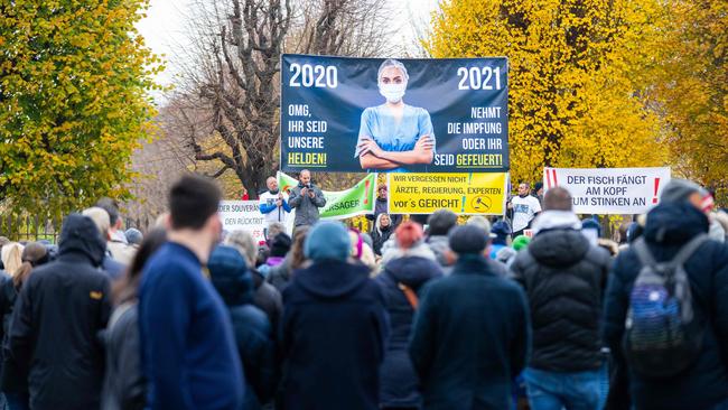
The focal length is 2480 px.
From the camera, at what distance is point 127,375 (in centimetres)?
1145

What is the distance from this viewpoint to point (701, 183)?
249 ft

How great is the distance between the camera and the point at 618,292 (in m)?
14.1

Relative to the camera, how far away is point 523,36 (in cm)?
7350

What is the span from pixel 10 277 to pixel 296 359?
8093 millimetres

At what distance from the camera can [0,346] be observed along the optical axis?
23141 millimetres

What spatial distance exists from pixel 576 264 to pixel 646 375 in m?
3.04

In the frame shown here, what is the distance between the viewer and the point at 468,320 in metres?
14.4

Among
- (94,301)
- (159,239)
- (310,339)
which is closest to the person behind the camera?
(159,239)

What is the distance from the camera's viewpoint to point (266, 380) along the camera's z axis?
15000 millimetres

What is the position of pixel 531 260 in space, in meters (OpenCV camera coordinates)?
(1.10, 0.36, 16.33)

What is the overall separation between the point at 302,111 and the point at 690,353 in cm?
2542

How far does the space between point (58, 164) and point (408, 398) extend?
38.9 metres

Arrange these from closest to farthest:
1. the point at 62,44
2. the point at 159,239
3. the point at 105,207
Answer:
the point at 159,239
the point at 105,207
the point at 62,44

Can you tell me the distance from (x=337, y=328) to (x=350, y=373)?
26 cm

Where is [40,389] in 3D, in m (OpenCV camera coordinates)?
(-2.19, 1.25, 16.84)

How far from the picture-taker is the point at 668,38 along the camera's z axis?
237 feet

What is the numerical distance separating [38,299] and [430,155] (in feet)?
72.2

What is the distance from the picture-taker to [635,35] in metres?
73.9

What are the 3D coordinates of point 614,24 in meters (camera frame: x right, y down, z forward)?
(7.56, -5.47, 74.94)

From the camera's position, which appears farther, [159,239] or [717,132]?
[717,132]

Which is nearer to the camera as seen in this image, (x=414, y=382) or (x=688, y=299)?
(x=688, y=299)

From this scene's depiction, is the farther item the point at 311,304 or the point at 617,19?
the point at 617,19
